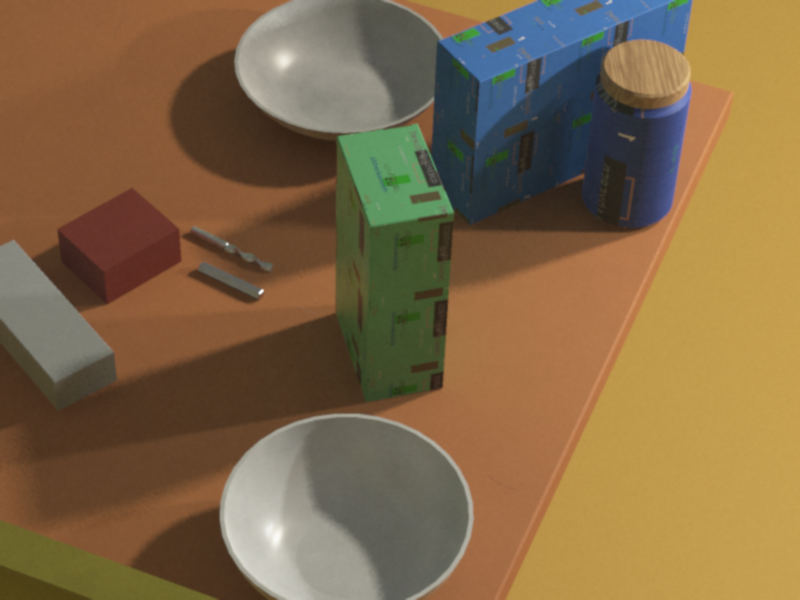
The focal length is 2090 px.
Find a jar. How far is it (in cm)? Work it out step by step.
Position in the image: (636, 133)
Opposite edges: (620, 226), (651, 40)
Size in the image = √((651 - 620)² + (226 - 40)²) = 189 px
Actual size ≈ 15.3 cm
Depth = focal length · actual size / size in the image = 2090 · 15.3 / 189 = 169.2 cm
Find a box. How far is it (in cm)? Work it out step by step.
Position in the image: (392, 261)
Opposite edges: (393, 396), (395, 127)
Size in the image = √((395 - 393)² + (396 - 127)²) = 269 px
Actual size ≈ 20.5 cm
Depth = focal length · actual size / size in the image = 2090 · 20.5 / 269 = 159.3 cm
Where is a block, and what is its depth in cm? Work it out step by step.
Position in the image: (119, 245)
Opposite edges: (73, 272), (166, 217)
Size in the image = √((166 - 73)² + (272 - 217)²) = 108 px
Actual size ≈ 8.4 cm
Depth = focal length · actual size / size in the image = 2090 · 8.4 / 108 = 162.6 cm
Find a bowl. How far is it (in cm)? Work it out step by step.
Position in the image: (346, 511)
Opposite edges: (220, 507), (472, 507)
Size in the image = 472 - 220 = 252 px
Actual size ≈ 17.0 cm
Depth = focal length · actual size / size in the image = 2090 · 17.0 / 252 = 141.0 cm
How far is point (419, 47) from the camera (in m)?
1.79
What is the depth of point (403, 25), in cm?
180.5
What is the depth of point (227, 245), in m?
1.65
